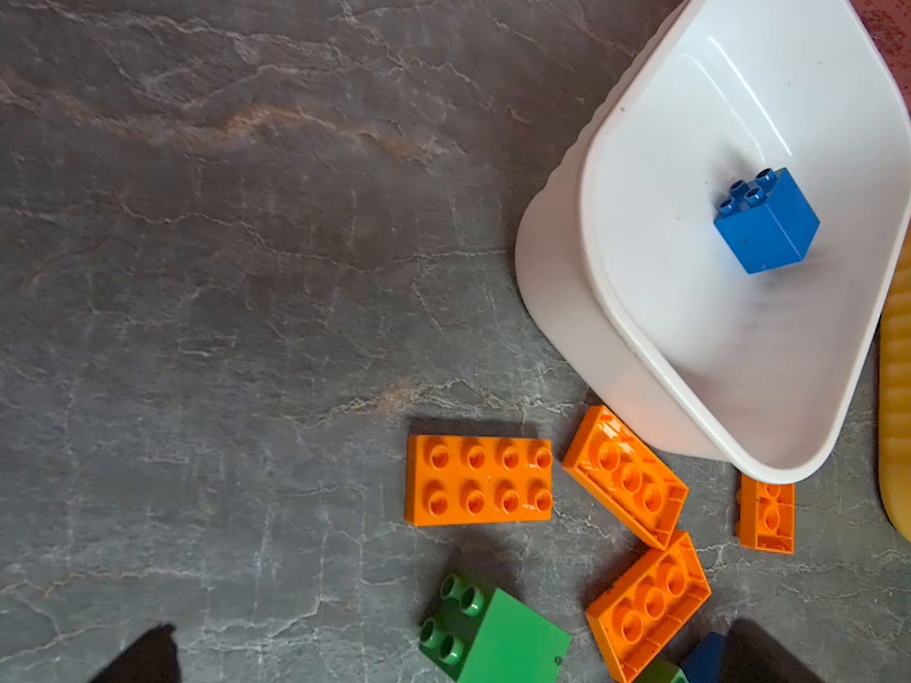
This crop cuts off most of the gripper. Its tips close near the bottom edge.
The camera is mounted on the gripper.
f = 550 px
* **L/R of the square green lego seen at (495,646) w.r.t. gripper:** right
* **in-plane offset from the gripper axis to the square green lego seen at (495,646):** right: 0.7 in, then down: 3.5 in
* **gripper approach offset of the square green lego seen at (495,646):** 2.6 in
